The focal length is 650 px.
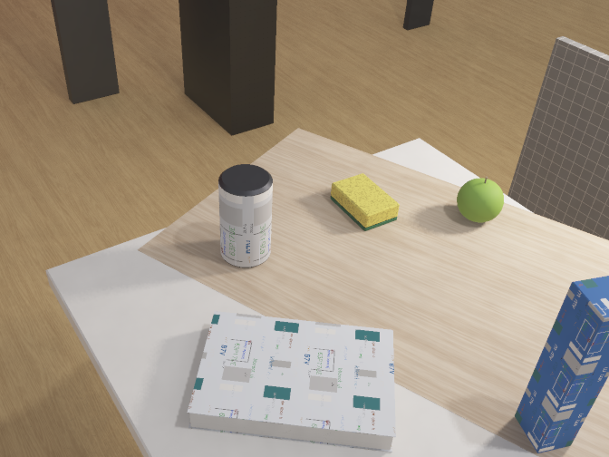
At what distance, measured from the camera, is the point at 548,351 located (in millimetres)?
616

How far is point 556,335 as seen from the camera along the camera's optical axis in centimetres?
60.1

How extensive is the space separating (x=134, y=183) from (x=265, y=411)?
5.279 ft

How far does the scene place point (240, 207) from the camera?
30.67 inches

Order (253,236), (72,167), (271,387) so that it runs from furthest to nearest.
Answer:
(72,167), (253,236), (271,387)

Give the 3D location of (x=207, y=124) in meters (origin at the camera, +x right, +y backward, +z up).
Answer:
(-0.364, -2.454, 0.391)

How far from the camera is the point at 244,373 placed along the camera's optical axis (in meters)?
0.680

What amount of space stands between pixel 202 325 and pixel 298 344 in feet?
0.407

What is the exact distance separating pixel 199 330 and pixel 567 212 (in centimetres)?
88.0

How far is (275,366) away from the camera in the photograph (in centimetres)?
68.9

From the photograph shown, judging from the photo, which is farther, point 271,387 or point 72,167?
point 72,167

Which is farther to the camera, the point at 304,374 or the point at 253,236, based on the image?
the point at 253,236

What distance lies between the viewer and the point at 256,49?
2247 millimetres

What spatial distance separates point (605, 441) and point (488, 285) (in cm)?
23.5

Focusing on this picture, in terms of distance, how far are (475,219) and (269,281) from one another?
0.312 m

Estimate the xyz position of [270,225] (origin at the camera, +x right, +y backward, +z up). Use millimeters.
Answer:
(-43, -828, 4)

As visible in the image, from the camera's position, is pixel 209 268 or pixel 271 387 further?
pixel 209 268

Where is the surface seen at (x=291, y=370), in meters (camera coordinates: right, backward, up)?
(-0.014, -0.687, -0.149)

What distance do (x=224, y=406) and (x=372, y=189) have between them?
1.383ft

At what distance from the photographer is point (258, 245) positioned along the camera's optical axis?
823 mm

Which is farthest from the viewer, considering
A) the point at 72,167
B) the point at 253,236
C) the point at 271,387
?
the point at 72,167

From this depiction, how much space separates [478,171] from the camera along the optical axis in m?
2.300

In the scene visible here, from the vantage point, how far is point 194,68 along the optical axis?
2469 mm
